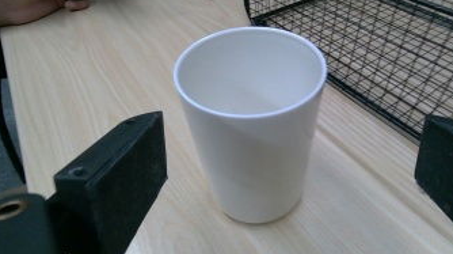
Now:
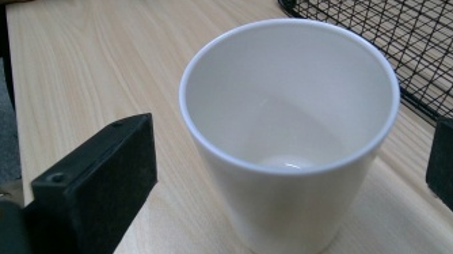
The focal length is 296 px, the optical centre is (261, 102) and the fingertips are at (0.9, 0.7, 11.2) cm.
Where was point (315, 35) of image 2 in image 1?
[274, 40]
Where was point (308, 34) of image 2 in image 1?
[269, 39]
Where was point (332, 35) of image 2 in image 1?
[287, 40]
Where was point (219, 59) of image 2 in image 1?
[201, 55]
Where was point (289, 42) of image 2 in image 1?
[255, 45]
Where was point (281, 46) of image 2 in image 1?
[249, 48]
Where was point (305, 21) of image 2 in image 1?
[267, 28]
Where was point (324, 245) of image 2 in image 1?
[288, 208]
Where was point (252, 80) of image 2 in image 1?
[228, 76]
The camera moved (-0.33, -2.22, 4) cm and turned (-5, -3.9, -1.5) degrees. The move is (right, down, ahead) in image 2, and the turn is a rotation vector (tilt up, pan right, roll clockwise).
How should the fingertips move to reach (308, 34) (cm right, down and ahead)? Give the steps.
Match in image 1: (269, 39)
Lens distortion: small, but there's too little parallax to triangulate reliably
Depth by eye ≈ 12.5 cm
Right of the camera = (x - centre x) × depth / focal length = (308 - 261) × 12.5 / 296 = 2.0 cm
Down from the camera = (y - centre y) × depth / focal length = (34 - 102) × 12.5 / 296 = -2.9 cm
Offset = (right, down, depth) - fingertips = (2.0, -2.9, 12.5) - (0.9, 0.7, 11.2) = (1.1, -3.6, 1.3) cm
Would closing now pinch that exact spot? no
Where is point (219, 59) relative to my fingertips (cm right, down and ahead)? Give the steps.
Match in image 1: (201, 55)
Lens distortion: small
Corrected for the turn = (201, 55) rotated by (5, 3.9, 1.5) degrees = (222, 27)
Shift in y = 27 - 59 = -32 px
Pixels from centre = 27 - 102 = -75 px
Depth = (focal length × move down - pixels from centre × move ahead) / shift = (296 × (-2.22) - (-75) × 4) / (-32) = (-657.12 - (-300)) / (-32) = -357.12 / (-32) = 11.2 cm
Right of the camera = (x - centre x) × depth / focal length = (219 - 261) × 11.2 / 296 = -1.6 cm
Down from the camera = (y - centre y) × depth / focal length = (59 - 102) × 11.2 / 296 = -1.6 cm
Offset = (right, down, depth) - fingertips = (-1.6, -1.6, 11.2) - (0.9, 0.7, 11.2) = (-2.5, -2.3, 0.0) cm
Would closing now pinch that exact spot? no
